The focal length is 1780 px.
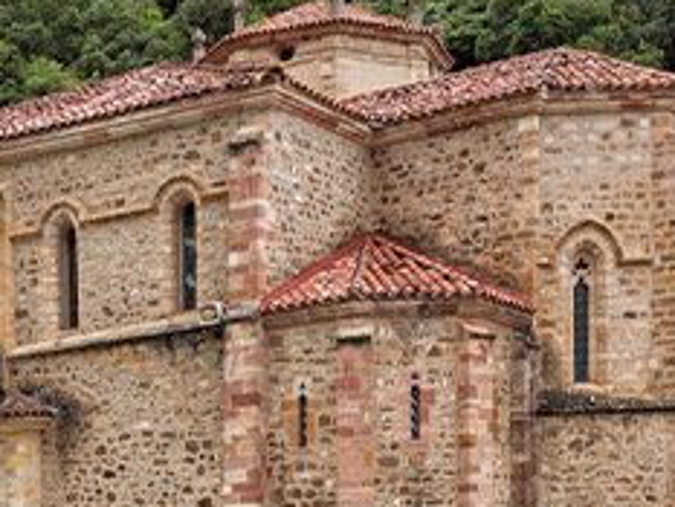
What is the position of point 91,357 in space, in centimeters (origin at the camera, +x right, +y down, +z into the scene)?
(-296, 125, 2126)

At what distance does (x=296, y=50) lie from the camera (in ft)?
88.8

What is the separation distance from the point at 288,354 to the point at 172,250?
2.24m

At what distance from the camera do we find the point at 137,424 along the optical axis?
67.9 ft

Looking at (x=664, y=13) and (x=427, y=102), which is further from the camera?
(x=664, y=13)

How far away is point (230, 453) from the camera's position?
1969 cm

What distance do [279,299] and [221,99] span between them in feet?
8.03

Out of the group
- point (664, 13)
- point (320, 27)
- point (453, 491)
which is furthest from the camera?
point (664, 13)

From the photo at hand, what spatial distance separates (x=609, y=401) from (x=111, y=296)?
237 inches

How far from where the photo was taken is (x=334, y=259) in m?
21.1

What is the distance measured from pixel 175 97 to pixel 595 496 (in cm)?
667

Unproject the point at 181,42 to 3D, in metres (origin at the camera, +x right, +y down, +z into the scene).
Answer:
(-5.06, -6.84, 57.65)

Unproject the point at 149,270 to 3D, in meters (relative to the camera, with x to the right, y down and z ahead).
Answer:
(-2.24, 0.21, 21.14)

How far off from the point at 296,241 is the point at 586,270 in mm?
3475

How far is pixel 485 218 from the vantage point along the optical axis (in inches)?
847

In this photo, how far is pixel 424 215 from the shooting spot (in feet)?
72.1

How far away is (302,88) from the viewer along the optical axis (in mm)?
20768

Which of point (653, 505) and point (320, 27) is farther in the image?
point (320, 27)

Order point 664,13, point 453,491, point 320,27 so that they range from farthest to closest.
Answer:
point 664,13 → point 320,27 → point 453,491

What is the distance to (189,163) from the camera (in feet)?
68.4

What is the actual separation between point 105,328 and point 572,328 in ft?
18.2

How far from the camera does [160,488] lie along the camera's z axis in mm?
20388

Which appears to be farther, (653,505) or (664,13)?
(664,13)
